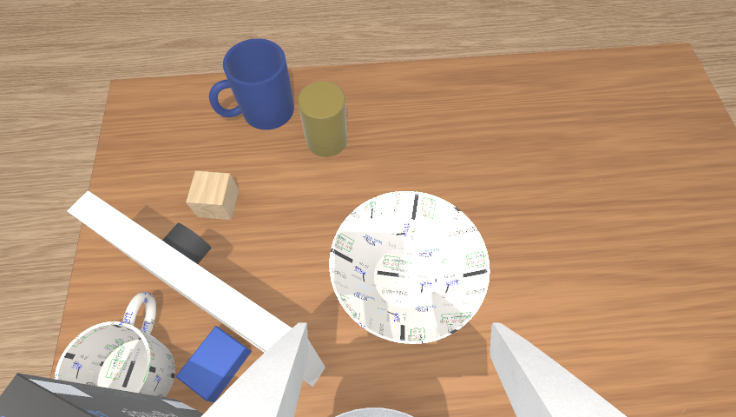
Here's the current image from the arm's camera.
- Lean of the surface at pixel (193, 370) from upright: 90°
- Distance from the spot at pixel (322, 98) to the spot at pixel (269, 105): 7.5 cm
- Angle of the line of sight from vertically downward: 26°
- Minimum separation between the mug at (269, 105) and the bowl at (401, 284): 17.3 cm
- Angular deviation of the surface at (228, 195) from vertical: 1°
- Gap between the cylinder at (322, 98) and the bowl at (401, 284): 9.9 cm
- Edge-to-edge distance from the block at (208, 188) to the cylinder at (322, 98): 9.8 cm
